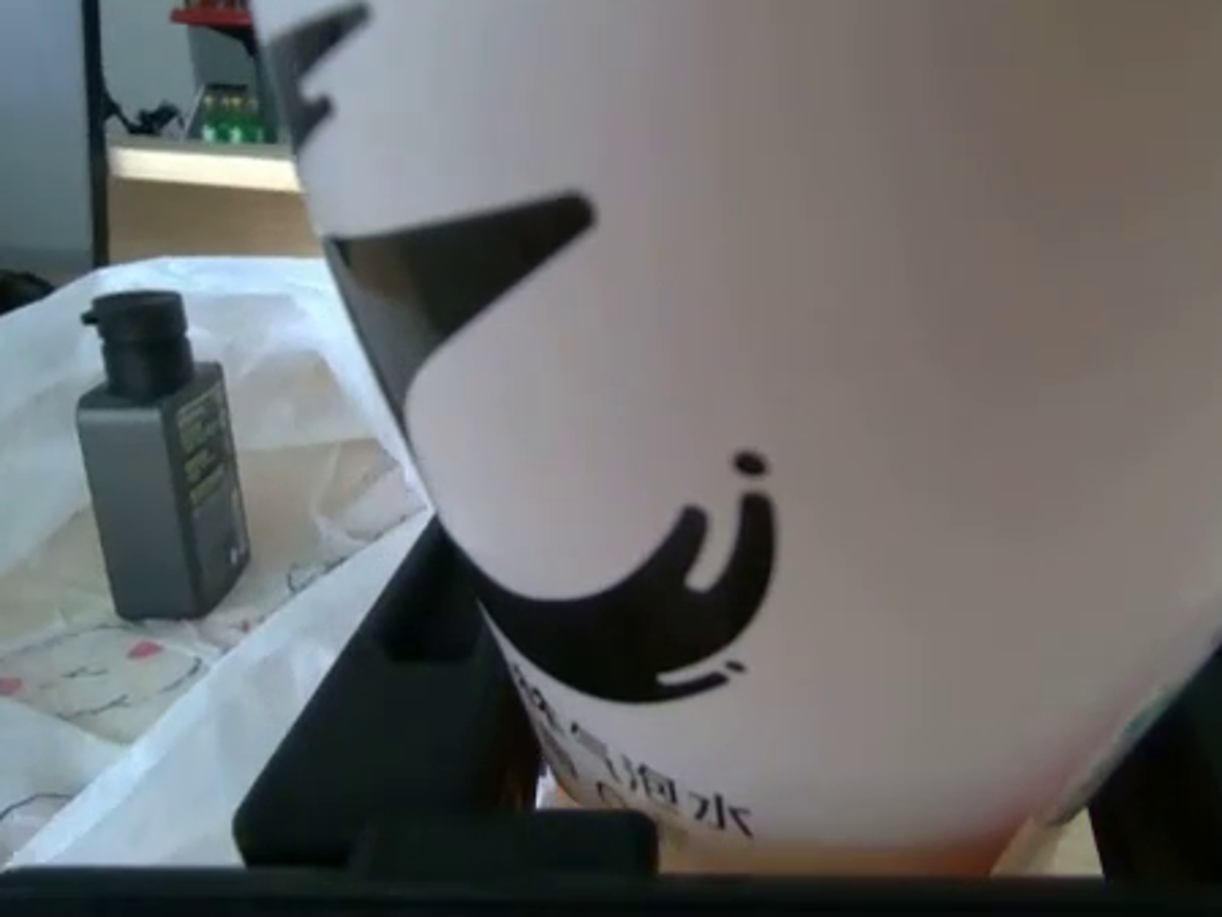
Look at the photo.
At full length, the bottle seen at (x=153, y=414) measures close to 139 millimetres.
Looking through the camera, the bottle seen at (x=153, y=414) is about 359 millimetres away.
